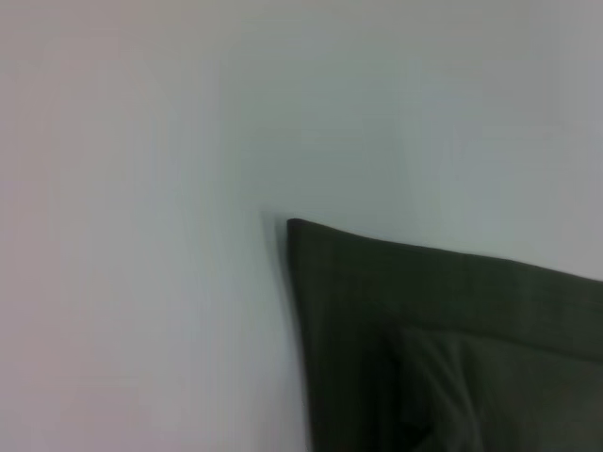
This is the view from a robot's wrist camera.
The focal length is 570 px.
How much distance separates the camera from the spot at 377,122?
Around 30.7 cm
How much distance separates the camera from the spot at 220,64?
Around 26.3 cm
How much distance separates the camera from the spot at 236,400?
Around 20.5 cm
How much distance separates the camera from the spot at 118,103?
Around 22.9 cm
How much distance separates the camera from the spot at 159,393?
Around 19.5 cm
